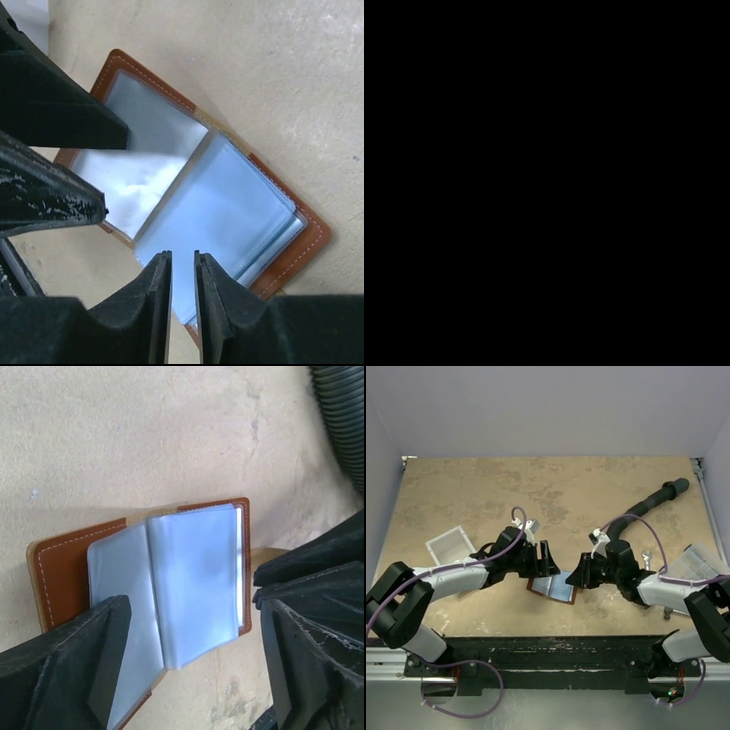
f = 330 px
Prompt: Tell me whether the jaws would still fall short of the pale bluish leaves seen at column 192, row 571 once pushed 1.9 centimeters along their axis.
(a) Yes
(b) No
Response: a

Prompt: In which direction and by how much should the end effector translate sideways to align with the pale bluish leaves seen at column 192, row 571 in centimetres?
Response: Left 0.4 centimeters.

